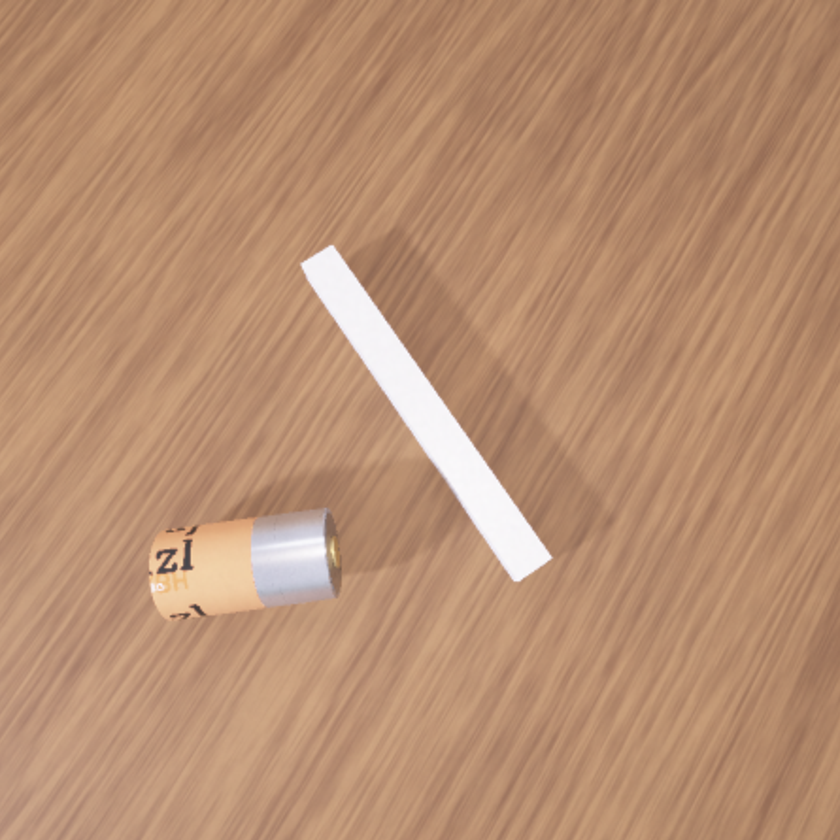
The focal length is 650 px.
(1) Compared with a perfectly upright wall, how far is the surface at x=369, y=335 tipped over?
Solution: 90 deg
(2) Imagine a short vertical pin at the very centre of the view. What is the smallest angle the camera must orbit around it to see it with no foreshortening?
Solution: 76 deg
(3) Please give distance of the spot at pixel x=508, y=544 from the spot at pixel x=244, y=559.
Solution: 9.4 cm
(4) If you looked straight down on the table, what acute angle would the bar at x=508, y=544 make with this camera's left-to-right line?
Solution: 56 deg
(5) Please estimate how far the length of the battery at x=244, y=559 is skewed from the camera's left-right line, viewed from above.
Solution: 7 deg
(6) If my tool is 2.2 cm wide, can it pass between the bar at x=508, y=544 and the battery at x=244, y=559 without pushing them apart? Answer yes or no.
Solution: yes
